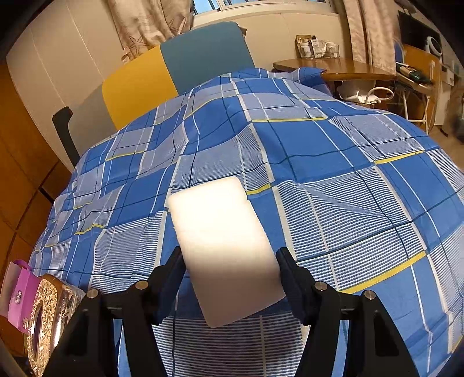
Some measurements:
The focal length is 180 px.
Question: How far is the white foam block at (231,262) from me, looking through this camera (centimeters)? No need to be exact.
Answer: 11 centimeters

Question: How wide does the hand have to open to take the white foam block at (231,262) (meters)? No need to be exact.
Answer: 0.06 meters

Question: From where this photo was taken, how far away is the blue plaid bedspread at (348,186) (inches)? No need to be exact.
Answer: 8 inches

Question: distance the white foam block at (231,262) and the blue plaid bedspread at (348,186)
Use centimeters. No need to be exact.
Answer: 19 centimeters

